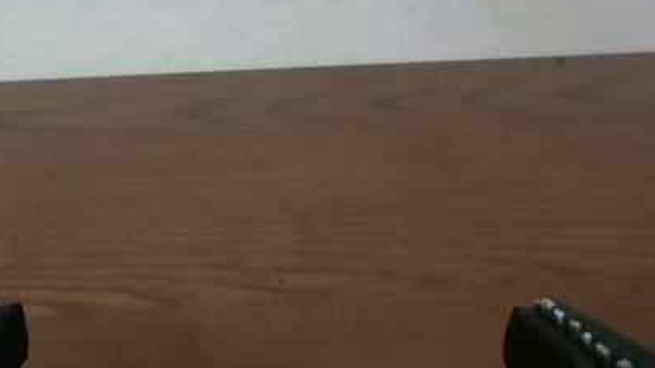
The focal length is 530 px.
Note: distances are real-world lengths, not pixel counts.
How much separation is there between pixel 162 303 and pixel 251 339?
0.060m

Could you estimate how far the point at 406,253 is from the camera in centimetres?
36.4

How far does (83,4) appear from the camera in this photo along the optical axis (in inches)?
20.48

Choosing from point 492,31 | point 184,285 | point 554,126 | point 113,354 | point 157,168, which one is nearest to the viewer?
point 113,354

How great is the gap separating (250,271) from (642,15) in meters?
0.586

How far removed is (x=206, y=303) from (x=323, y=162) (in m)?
0.174

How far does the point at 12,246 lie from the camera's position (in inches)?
13.48

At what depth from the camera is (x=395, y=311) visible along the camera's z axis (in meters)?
0.322

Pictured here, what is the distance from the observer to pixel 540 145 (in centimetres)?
48.9

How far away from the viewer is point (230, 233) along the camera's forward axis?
1.206 ft

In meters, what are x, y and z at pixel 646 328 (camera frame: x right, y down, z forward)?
(0.178, 0.081, 0.325)

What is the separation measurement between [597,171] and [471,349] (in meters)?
0.233

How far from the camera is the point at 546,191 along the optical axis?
1.410 ft

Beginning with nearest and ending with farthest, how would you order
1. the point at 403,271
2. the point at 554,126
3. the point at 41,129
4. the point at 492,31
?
the point at 403,271
the point at 41,129
the point at 554,126
the point at 492,31

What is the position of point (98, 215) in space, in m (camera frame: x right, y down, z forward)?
(-0.168, 0.024, 0.375)

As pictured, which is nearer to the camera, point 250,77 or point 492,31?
point 250,77

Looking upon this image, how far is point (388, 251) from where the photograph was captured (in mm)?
364

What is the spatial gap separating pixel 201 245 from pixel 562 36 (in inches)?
20.28

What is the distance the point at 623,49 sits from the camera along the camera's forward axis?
0.674 metres

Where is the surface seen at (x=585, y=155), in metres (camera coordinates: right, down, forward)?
(0.220, -0.026, 0.479)

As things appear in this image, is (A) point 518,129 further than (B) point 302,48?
No

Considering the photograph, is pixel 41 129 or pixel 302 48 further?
pixel 302 48

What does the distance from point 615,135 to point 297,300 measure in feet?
1.162
